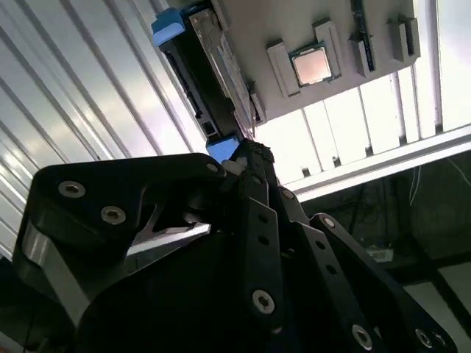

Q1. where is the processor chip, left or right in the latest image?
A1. right

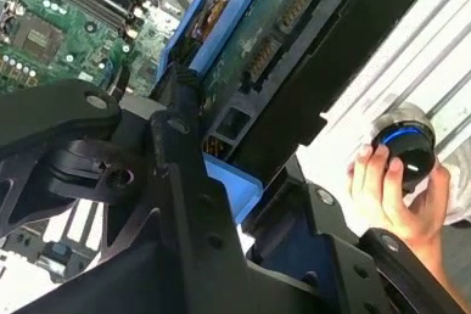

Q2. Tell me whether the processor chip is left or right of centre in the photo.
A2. left

